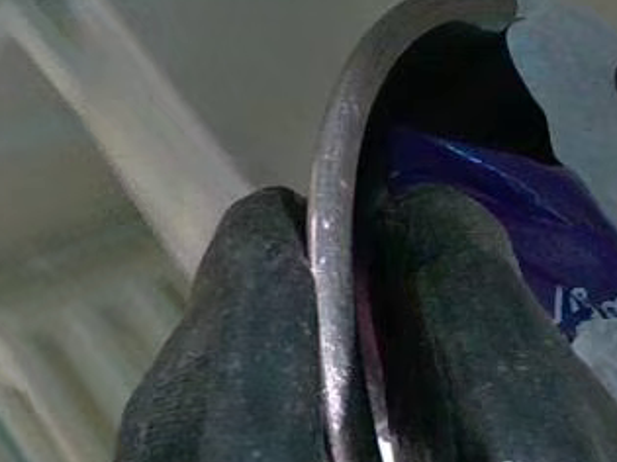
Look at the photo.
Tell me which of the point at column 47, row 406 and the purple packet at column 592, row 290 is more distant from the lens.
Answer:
point at column 47, row 406
